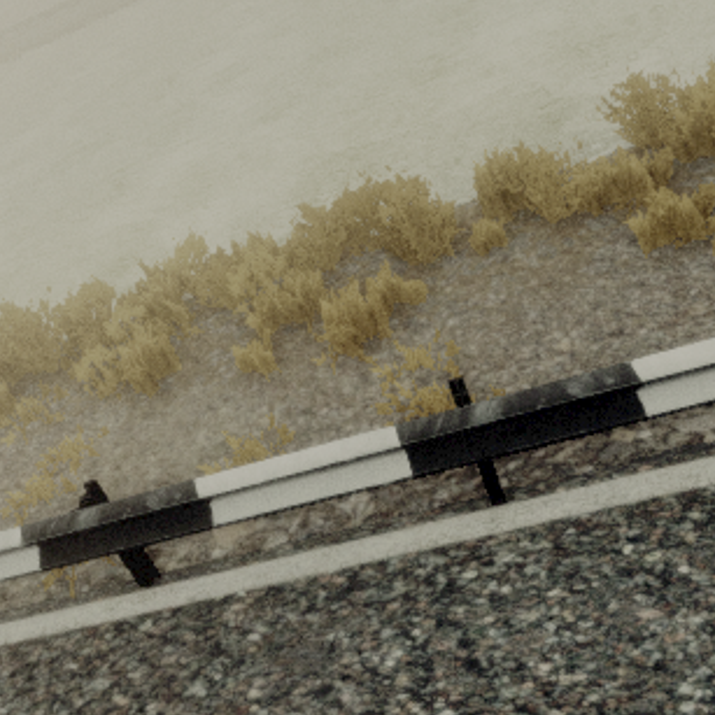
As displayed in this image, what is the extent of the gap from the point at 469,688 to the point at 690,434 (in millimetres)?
1773

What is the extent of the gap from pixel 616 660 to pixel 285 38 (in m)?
15.6

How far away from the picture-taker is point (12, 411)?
21.0 ft

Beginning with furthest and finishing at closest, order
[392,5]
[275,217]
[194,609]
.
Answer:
[392,5], [275,217], [194,609]

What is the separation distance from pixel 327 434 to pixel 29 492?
2.37 m

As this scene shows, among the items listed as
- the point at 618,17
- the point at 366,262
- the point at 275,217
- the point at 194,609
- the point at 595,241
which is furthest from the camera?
the point at 618,17

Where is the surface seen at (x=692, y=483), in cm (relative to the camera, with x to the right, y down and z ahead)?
(146, 53, 386)

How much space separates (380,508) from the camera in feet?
14.4

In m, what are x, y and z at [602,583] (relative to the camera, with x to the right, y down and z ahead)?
(0.98, 0.92, 3.58)

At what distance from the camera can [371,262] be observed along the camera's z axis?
6508mm

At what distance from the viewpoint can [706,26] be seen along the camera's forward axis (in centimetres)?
927

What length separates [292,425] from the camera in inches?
204

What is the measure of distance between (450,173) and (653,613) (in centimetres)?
586

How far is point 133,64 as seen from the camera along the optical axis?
20.7 meters

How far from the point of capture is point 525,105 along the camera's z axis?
30.2 feet

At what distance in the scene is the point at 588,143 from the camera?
788 centimetres

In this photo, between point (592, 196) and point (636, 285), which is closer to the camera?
point (636, 285)

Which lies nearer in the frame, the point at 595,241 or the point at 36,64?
the point at 595,241

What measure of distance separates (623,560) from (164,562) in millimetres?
2475

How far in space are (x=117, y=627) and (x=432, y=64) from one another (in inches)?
387

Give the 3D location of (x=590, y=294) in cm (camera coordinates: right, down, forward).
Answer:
(148, -46, 532)

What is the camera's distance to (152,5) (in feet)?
93.1

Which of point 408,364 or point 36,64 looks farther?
point 36,64
